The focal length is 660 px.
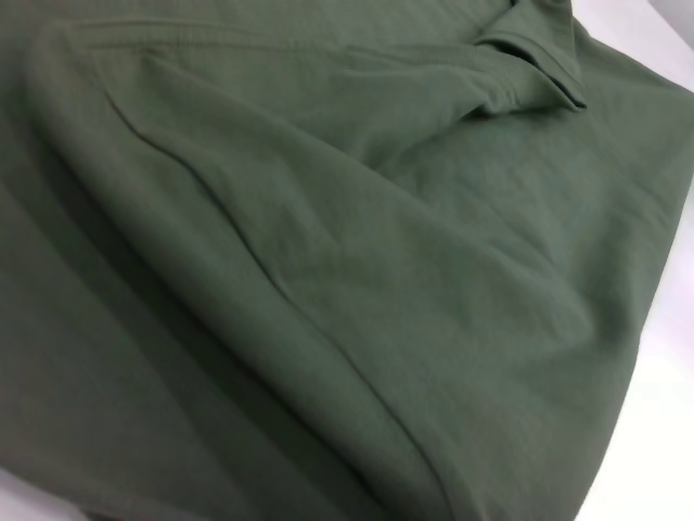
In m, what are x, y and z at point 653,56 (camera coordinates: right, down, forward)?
(0.304, -0.203, 0.649)

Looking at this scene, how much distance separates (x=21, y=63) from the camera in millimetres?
237

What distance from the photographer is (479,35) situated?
0.44m

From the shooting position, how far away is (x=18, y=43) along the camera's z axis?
0.790 ft

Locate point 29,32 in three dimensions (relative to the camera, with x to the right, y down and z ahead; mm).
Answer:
(-114, -86, 246)

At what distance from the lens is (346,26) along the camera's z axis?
0.37m

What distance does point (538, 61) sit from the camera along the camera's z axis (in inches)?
17.61

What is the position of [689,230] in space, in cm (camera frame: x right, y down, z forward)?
(24.4, -2.4, 46.7)

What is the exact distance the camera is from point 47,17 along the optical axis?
0.832ft

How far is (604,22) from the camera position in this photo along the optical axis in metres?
0.62

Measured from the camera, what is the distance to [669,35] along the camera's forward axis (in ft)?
2.37

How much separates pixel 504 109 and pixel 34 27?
0.881ft

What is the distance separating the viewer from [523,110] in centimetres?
42.9
